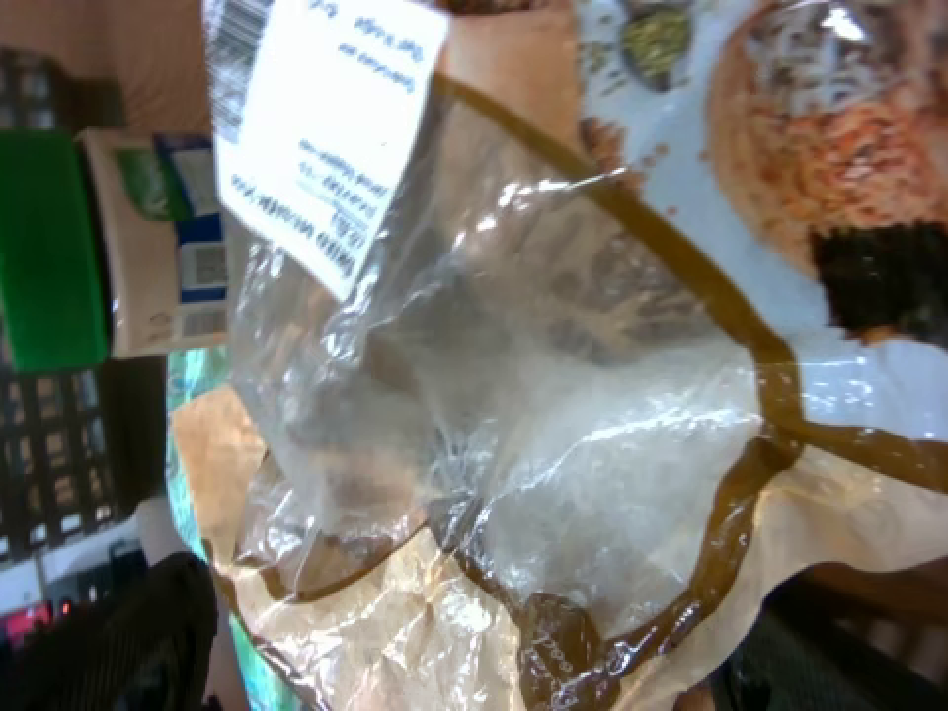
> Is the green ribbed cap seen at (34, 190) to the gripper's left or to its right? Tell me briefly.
left
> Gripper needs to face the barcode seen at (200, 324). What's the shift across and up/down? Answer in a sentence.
Slide 3.0 inches to the left and 0.1 inches up.
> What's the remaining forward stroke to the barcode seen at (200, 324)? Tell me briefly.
3.9 inches from the fingertips.
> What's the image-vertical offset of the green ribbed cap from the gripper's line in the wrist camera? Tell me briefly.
Approximately 1.7 inches up.
